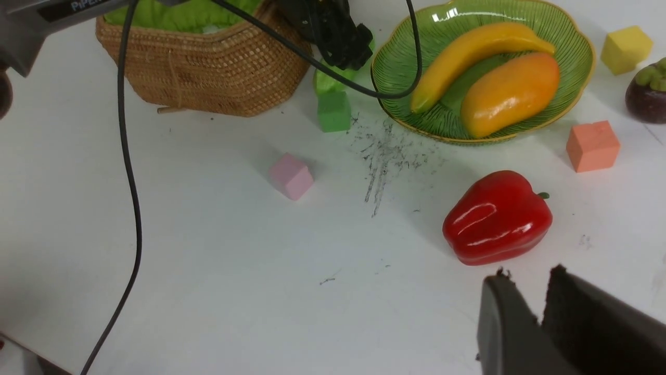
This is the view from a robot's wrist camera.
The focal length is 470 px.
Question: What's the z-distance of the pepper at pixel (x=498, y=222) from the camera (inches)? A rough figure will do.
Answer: 16 in

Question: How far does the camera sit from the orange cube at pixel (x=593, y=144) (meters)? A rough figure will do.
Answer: 0.47 m

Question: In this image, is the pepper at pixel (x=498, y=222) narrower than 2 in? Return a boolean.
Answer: false

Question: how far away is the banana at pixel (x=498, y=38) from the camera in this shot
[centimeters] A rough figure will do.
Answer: 55 cm

